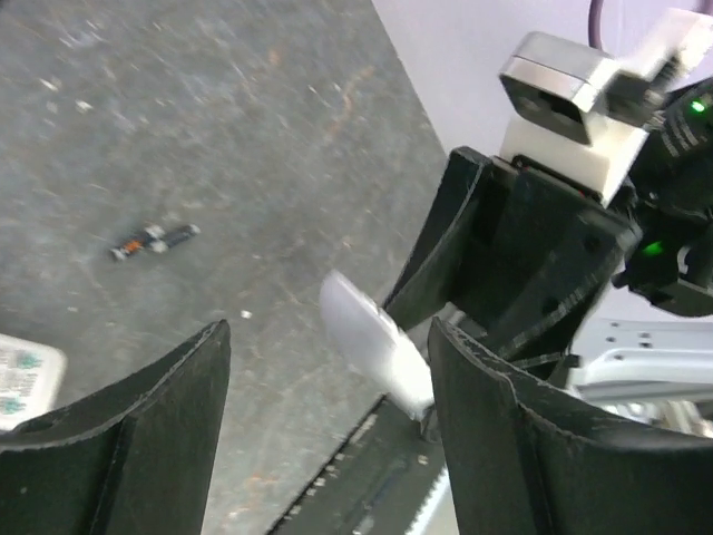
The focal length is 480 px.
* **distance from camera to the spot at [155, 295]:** 35.2 cm
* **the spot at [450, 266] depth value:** 27.1 cm
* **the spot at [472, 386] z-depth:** 10.3 cm
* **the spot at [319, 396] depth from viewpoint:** 44.1 cm
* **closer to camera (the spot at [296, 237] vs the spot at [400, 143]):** The spot at [296, 237]
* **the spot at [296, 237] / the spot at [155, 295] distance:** 16.0 cm
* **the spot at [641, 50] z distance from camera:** 19.0 cm
